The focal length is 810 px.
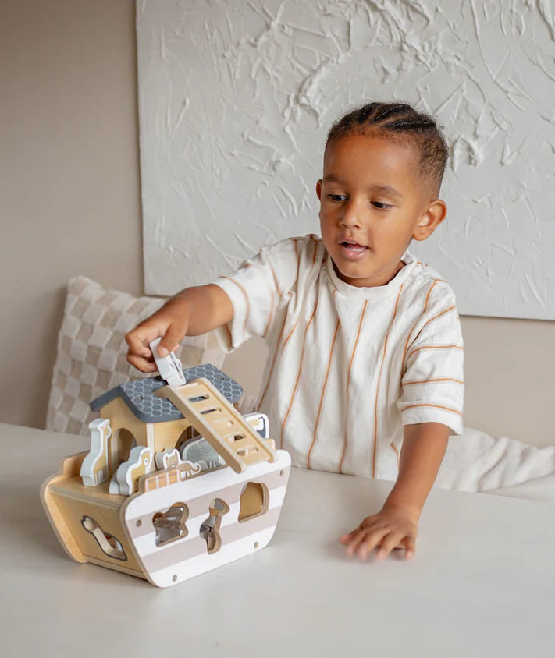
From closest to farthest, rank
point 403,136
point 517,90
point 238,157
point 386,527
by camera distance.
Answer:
point 386,527
point 403,136
point 517,90
point 238,157

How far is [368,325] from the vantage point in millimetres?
1203

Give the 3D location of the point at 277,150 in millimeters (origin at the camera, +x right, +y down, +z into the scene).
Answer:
(0, -450, 2028)

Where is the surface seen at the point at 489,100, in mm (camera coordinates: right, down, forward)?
(466, -505, 1777)

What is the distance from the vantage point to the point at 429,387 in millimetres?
1059

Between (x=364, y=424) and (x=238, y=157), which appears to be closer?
(x=364, y=424)

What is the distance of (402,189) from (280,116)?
99 cm

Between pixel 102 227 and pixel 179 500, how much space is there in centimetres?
173

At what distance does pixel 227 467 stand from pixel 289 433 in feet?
1.46

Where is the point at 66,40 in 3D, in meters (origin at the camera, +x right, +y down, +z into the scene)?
(-0.60, -0.82, 2.29)

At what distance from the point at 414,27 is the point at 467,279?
1.92ft

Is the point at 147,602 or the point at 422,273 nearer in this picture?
the point at 147,602

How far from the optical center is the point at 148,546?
724 millimetres

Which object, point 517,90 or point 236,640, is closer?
point 236,640

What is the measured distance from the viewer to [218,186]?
2.13m

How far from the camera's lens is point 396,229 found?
43.8 inches

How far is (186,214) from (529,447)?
3.49 feet

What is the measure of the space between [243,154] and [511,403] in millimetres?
915

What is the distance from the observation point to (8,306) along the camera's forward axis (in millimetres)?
2545

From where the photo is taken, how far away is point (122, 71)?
87.9 inches

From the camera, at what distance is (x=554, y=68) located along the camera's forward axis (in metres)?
1.70

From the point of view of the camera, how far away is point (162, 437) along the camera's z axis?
766mm

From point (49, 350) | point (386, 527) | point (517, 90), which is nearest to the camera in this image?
point (386, 527)
